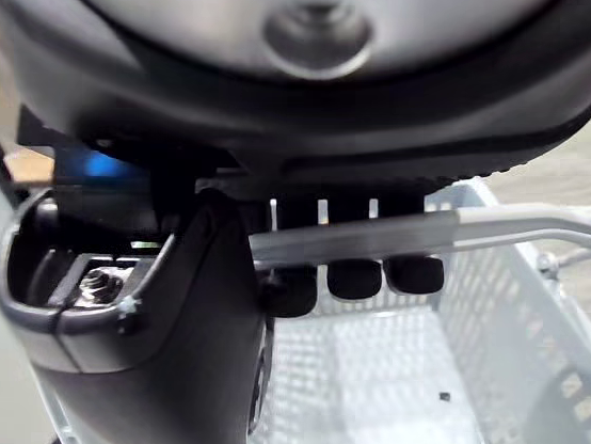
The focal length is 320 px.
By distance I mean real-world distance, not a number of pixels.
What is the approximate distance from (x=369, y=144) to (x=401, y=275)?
7.2 cm

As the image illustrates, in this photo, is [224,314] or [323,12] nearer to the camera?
[323,12]

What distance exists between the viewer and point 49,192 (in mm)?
65

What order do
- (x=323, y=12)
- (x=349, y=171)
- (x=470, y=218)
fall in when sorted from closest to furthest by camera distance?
(x=323, y=12), (x=349, y=171), (x=470, y=218)

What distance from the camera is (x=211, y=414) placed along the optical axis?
73 mm

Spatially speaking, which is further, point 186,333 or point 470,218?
point 470,218

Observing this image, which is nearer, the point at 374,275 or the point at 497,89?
the point at 497,89

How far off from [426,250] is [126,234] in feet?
0.273

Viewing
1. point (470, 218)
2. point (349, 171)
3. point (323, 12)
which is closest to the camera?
point (323, 12)

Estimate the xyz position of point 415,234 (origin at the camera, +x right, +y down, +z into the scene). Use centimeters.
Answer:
(3.6, 0.4, 9.8)

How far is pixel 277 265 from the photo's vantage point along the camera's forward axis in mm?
102

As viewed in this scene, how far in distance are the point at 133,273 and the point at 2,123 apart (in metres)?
1.047

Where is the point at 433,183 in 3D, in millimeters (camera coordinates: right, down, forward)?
(35, -10, 82)

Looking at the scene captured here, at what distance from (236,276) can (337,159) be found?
1.47 inches

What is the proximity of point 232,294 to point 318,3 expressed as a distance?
0.059 meters

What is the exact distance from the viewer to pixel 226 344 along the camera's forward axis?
7.5cm

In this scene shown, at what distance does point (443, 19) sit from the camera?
43 mm

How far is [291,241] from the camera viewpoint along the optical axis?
9.9cm

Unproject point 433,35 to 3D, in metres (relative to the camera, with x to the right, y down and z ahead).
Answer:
(0.019, -0.025, 0.045)

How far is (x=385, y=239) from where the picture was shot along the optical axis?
0.322 ft

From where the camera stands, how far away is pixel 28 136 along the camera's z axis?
64 mm

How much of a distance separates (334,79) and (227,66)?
0.61 inches

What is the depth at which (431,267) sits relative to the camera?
114 millimetres
